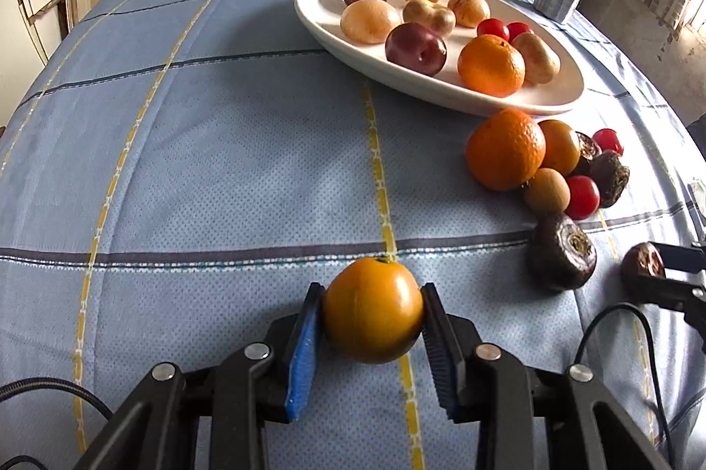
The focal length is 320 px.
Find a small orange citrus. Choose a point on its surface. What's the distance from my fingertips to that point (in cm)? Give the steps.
Where the fingertips would meet: pixel (370, 298), depth ≈ 13.1 cm
Small orange citrus: pixel (372, 318), depth ≈ 9.5 cm
Ahead = object depth - fingertip depth = 9.5 - 13.1 = -3.6 cm
Right of the fingertips ≈ 0.1 cm
Down from the fingertips ≈ -0.3 cm
Distance = sqrt(ahead^2 + right^2 + down^2) = sqrt((-3.6)^2 + 0.1^2 + (-0.3)^2) = 3.6 cm
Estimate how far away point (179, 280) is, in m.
0.122
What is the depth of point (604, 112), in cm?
25.7
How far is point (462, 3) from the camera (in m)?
0.248
